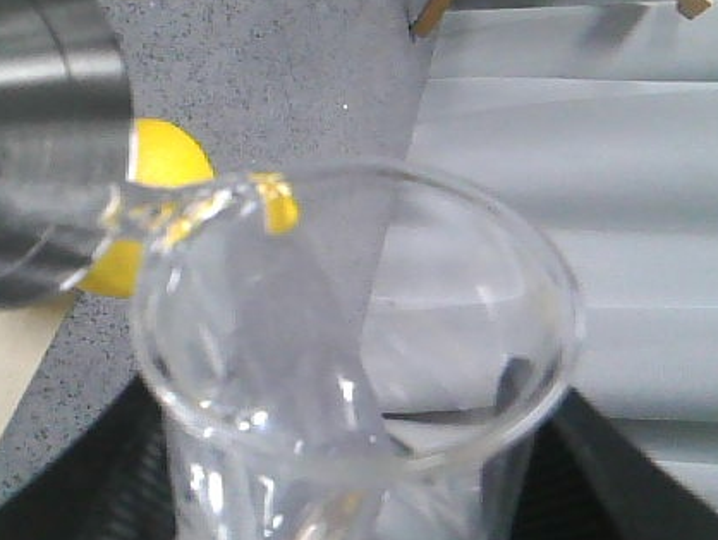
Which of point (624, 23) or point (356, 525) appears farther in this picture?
point (624, 23)

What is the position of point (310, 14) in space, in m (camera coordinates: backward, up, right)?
(-0.597, 0.185, -0.036)

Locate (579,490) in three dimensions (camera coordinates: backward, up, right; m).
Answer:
(-0.088, -0.022, 0.022)

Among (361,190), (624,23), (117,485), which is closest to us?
(117,485)

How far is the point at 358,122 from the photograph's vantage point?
683 millimetres

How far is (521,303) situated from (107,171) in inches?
2.72

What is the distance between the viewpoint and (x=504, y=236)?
14.4 centimetres

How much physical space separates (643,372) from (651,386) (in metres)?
0.011

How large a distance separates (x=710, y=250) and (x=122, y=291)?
52.7 centimetres

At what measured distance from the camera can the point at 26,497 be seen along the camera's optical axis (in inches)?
3.24

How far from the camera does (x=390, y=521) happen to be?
4.24 inches

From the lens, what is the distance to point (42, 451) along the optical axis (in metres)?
0.366

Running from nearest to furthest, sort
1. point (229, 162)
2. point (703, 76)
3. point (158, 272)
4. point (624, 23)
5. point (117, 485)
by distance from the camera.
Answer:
point (117, 485) → point (158, 272) → point (229, 162) → point (703, 76) → point (624, 23)

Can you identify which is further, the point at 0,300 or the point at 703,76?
the point at 703,76

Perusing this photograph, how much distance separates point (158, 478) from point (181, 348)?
1.7 centimetres

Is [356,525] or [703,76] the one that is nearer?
[356,525]

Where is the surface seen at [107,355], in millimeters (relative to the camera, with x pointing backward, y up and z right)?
(-403, -40, -119)

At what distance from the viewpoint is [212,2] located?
18.70 inches

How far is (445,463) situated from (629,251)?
654 millimetres

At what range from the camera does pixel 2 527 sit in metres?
0.078

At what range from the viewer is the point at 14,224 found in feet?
0.351

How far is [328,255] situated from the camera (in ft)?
0.428

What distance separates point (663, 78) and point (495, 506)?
0.727m
